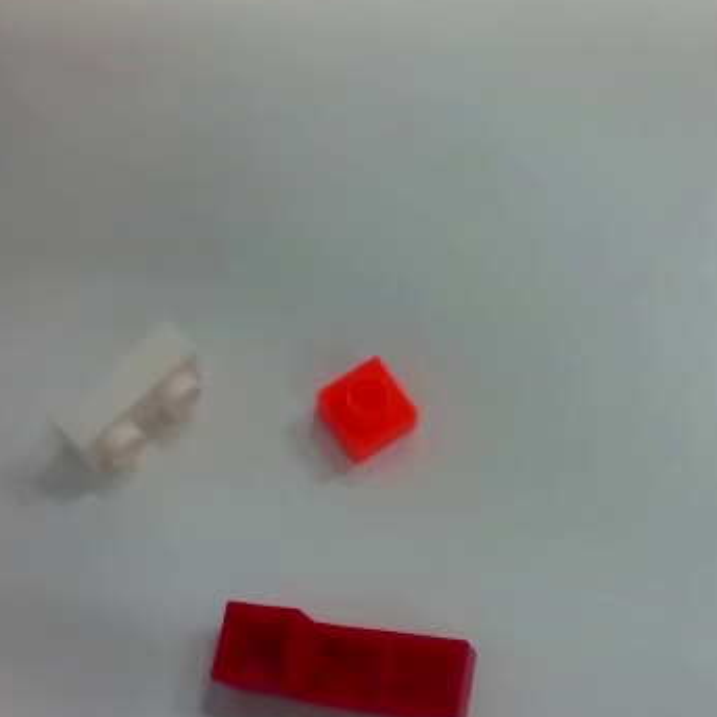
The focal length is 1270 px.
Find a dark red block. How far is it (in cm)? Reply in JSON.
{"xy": [343, 663], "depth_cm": 24.6}
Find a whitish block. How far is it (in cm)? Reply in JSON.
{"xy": [128, 396], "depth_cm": 25.6}
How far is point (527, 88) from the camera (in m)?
0.30
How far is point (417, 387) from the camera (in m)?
0.27
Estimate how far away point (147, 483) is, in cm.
26.7
